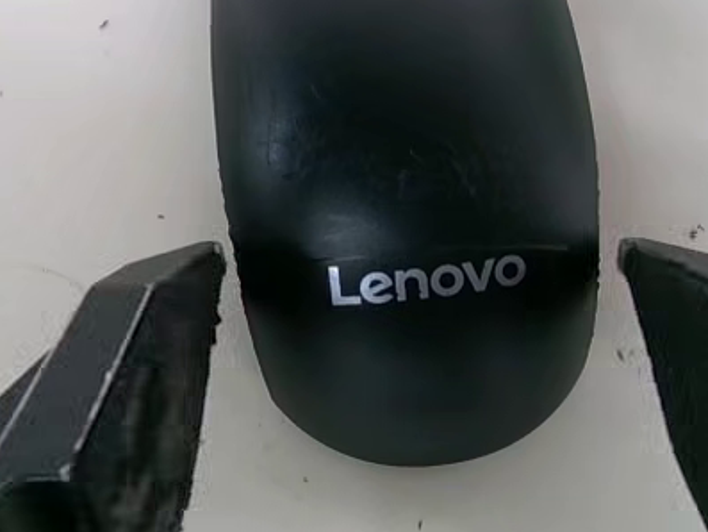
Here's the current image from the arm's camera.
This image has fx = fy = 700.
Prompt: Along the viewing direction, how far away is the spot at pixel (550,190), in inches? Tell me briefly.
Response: The distance from the camera to the spot at pixel (550,190) is 3.8 inches.

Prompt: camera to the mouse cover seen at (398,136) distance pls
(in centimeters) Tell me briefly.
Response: The mouse cover seen at (398,136) sits 9.5 centimeters from the camera.

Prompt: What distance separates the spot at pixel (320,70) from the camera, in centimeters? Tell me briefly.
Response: From where the picture was taken, the spot at pixel (320,70) is about 9.8 centimeters away.

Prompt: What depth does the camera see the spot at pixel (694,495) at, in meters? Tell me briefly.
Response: The z-distance from the camera to the spot at pixel (694,495) is 0.081 meters.

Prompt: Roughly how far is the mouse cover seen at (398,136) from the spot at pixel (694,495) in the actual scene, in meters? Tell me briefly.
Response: Straight-line distance, the mouse cover seen at (398,136) to the spot at pixel (694,495): 0.057 meters.

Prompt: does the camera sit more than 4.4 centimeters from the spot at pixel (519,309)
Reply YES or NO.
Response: YES

